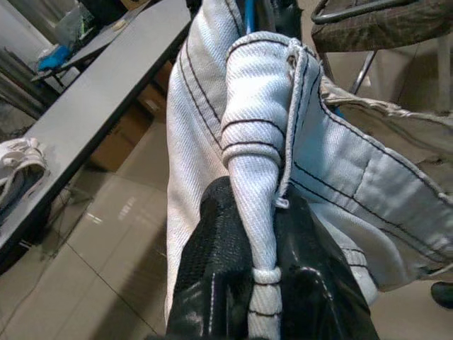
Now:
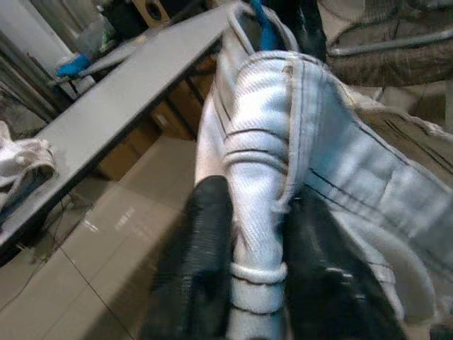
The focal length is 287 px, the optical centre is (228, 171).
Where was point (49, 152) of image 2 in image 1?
[38, 151]
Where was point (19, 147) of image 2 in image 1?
[7, 149]
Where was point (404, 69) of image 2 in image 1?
[394, 29]
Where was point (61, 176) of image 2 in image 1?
[53, 174]
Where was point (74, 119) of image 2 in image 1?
[61, 113]
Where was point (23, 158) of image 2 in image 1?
[10, 159]
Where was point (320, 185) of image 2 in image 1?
moved
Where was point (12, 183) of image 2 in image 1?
[3, 185]
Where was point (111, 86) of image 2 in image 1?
[94, 76]
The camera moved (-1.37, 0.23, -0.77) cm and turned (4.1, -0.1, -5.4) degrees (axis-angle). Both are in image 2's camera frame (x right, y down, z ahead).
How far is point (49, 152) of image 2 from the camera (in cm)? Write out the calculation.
Match in image 1: (38, 151)
Lens distortion: small
Without the rotation = (38, 151) rotated by (-4.1, 0.1, 5.4) degrees = (41, 154)
Parallax in x = 41 − 49 = -8 px, too small to triangulate
Depth ≈ 71.6 cm
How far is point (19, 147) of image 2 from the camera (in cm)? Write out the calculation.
Match in image 1: (7, 149)
Lens distortion: small
Without the rotation = (7, 149) rotated by (-4.1, 0.1, 5.4) degrees = (11, 149)
Parallax in x = 11 − 19 = -8 px, too small to triangulate
Depth ≈ 64.1 cm
